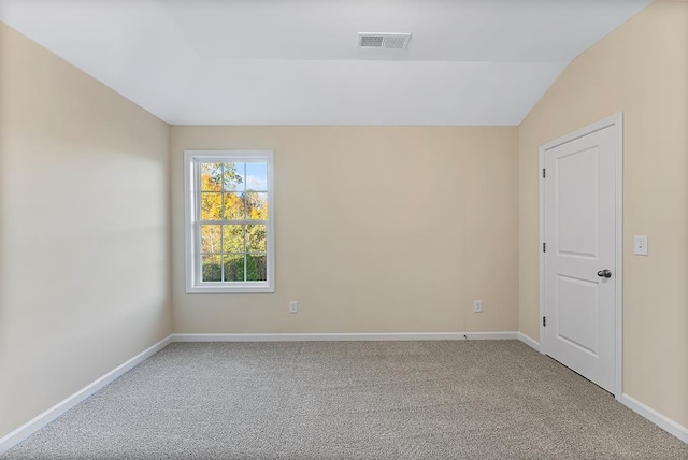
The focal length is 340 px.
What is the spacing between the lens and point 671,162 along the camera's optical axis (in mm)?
2072

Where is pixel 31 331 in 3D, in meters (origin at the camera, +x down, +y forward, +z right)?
(0.63, 2.10, -1.95)

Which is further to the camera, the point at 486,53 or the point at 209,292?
the point at 209,292

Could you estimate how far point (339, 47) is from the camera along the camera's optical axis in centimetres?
276

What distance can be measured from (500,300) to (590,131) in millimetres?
1958

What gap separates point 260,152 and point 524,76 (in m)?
2.75

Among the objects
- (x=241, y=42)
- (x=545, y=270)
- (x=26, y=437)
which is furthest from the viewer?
(x=545, y=270)

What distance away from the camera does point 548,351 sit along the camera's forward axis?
3277mm

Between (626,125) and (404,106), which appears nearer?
(626,125)

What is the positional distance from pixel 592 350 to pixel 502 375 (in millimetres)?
724

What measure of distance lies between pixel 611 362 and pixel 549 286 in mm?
893

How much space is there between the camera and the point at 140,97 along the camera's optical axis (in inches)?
122

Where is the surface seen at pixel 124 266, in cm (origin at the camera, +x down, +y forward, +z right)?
(32, 298, -195)

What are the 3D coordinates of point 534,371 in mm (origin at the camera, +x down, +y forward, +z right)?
(1234, 2934, 1666)

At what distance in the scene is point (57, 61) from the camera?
90.2 inches

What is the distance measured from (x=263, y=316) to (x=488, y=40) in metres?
3.41

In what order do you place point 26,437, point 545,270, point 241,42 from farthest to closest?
point 545,270 → point 241,42 → point 26,437

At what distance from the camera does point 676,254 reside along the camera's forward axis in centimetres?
203

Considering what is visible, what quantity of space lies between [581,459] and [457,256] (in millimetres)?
2202

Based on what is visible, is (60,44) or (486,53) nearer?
(60,44)

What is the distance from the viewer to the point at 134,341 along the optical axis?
3125 mm

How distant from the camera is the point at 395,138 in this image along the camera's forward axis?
378 centimetres

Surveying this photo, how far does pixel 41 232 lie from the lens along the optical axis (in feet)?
7.09
